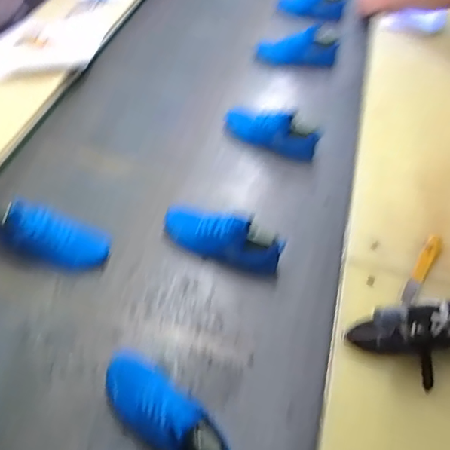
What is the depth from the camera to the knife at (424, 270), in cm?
83.2
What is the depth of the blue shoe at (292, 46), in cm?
135.1
